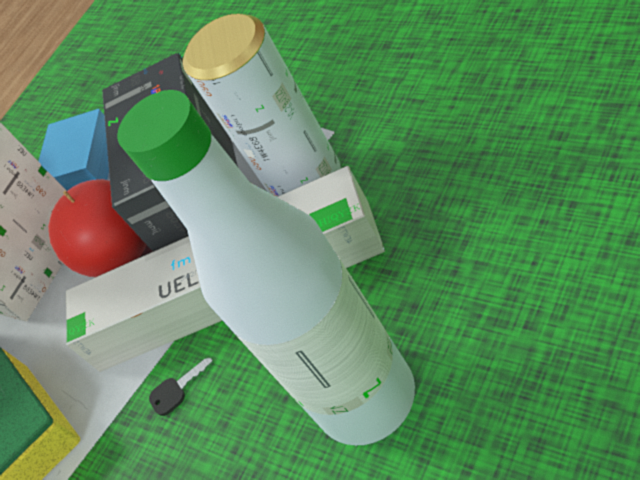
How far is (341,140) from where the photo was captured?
608 millimetres

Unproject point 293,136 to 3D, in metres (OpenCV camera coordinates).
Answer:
(-0.016, -0.064, 0.530)

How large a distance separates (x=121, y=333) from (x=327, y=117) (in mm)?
217

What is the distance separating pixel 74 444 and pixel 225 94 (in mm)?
237

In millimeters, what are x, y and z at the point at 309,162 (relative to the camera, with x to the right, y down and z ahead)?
(-7, -50, 549)

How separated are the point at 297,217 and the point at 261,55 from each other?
0.157 m

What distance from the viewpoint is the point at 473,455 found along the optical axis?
0.436m

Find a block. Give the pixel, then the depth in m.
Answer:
(76, 149), 0.675 m

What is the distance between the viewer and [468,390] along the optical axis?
45.8 centimetres

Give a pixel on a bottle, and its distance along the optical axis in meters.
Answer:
(273, 277), 0.353 meters

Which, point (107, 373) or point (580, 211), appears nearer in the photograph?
point (580, 211)

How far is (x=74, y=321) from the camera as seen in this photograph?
21.48 inches

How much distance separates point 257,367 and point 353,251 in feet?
0.302

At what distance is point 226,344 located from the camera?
21.24 inches

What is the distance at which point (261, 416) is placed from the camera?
1.636 ft

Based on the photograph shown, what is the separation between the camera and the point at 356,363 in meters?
0.409

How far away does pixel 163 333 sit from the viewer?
54.8 centimetres

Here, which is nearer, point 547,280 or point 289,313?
point 289,313

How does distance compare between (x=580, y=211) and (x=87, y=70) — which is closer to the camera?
(x=580, y=211)
